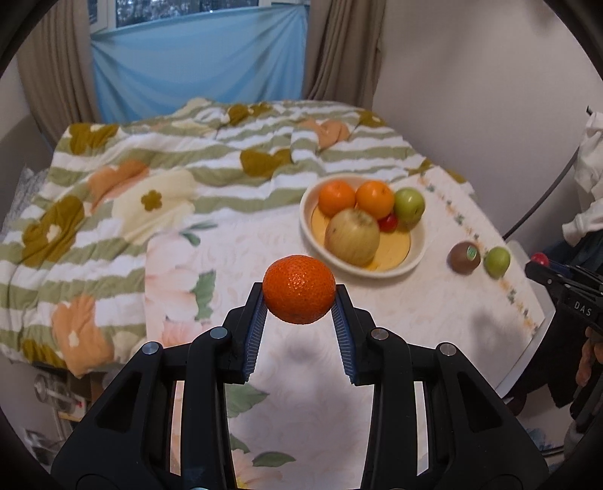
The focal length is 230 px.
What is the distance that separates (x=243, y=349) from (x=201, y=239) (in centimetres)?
27.9

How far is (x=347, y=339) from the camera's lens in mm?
79

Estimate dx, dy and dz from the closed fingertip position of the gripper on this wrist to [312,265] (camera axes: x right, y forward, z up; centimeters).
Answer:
(0.6, -2.4, 1.9)

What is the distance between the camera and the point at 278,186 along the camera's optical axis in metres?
0.625

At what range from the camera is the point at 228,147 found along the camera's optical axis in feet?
2.392

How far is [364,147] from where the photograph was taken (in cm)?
89.4

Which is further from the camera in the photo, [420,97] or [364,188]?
[420,97]

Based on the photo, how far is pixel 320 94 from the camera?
1295 mm

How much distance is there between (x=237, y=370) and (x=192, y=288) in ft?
0.779

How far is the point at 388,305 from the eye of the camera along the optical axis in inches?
10.93

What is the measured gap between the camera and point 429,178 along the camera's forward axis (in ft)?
1.580

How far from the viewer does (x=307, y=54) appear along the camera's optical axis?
1.097 metres

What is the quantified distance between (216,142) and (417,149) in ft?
3.285

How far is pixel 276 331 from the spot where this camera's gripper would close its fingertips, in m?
0.145

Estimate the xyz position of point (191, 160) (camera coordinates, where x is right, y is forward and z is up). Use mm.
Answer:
(-374, 713, 241)

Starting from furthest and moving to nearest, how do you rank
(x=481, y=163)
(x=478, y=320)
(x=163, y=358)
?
(x=481, y=163) > (x=478, y=320) > (x=163, y=358)

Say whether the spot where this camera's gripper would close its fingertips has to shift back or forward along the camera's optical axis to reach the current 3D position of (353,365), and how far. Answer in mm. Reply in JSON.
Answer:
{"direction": "back", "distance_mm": 63}

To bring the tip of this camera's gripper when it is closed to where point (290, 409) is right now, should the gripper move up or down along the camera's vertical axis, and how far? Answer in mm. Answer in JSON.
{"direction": "down", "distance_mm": 152}

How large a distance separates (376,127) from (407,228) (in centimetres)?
85.8

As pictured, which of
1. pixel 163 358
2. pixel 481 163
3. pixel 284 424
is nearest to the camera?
pixel 163 358

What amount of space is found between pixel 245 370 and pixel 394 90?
1.459 meters

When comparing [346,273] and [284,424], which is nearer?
[284,424]

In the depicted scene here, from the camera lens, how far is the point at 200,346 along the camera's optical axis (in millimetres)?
67

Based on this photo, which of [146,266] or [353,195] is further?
[353,195]

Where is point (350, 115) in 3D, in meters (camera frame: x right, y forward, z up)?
(0.256, 1.053, 0.580)

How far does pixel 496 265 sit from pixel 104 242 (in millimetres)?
921

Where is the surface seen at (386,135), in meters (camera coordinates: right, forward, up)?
(0.406, 0.968, 0.443)
